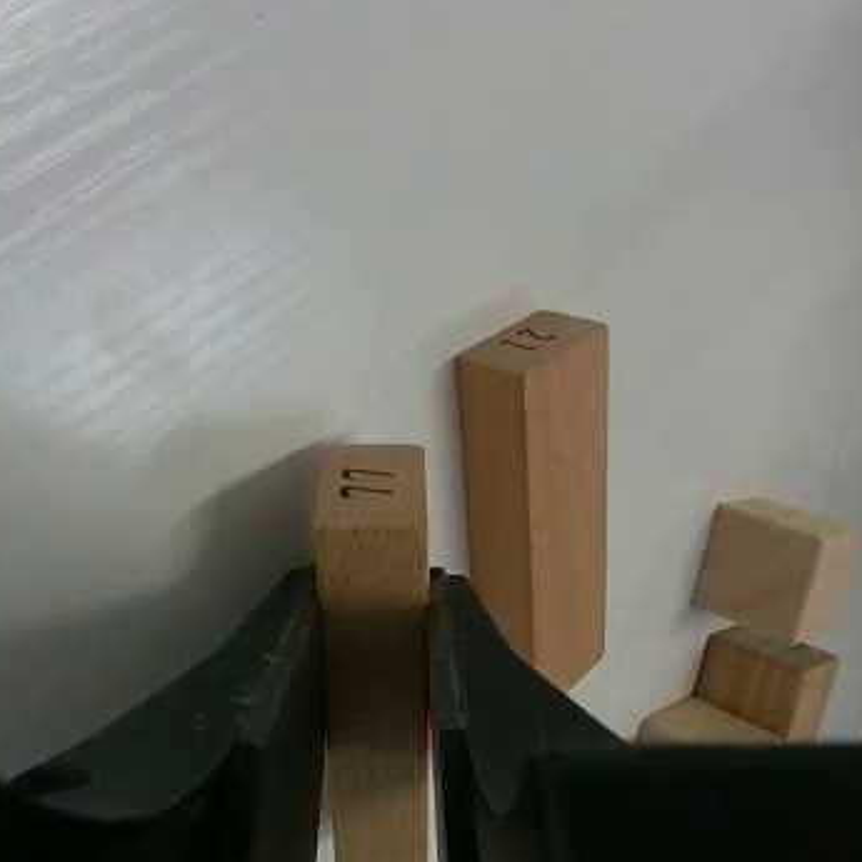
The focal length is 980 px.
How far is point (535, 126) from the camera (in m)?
0.16
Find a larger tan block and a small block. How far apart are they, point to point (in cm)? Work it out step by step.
Larger tan block: at (535, 383), depth ≈ 15.8 cm
Small block: at (773, 575), depth ≈ 25.5 cm
Offset in the image plane ≈ 8.4 cm
Depth offset = 25.5 − 15.8 = 9.7 cm
Straight-line distance = √(offset in the image plane² + depth offset²) = √(8.4² + 9.7²) = 12.8 cm
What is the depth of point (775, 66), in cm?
21.3
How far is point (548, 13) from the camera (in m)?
0.15
